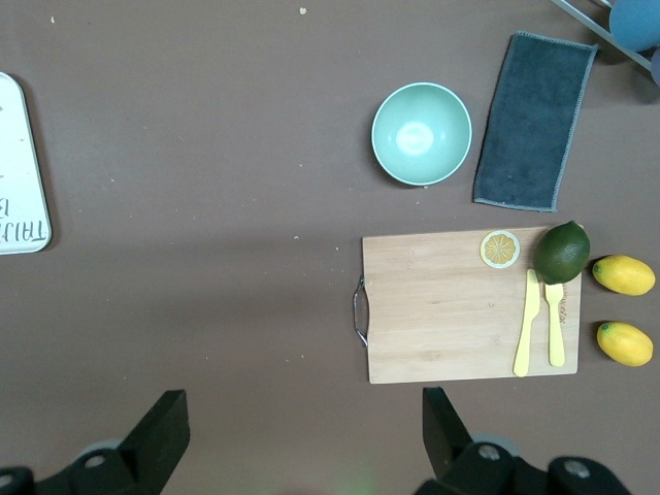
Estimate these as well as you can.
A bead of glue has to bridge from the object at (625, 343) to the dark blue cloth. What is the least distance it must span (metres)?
0.185

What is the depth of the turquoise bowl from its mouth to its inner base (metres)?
0.034

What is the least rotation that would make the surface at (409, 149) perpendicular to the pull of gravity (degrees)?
4

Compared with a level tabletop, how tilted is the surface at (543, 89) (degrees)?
1

